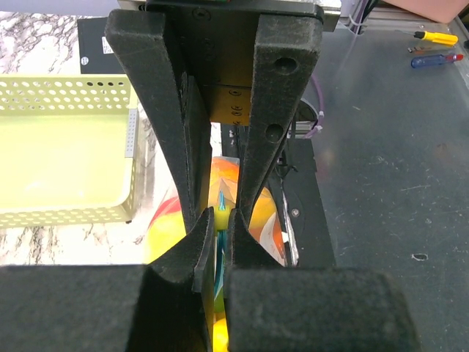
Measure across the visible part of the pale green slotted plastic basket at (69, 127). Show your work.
Real size ~ 21.2 cm
Edge pixels: (69, 76), (69, 224)
Size in pixels = 224 - 76 = 148 px
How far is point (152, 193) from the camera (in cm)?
43.3
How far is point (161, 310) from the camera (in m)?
0.042
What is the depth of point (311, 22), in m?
0.091
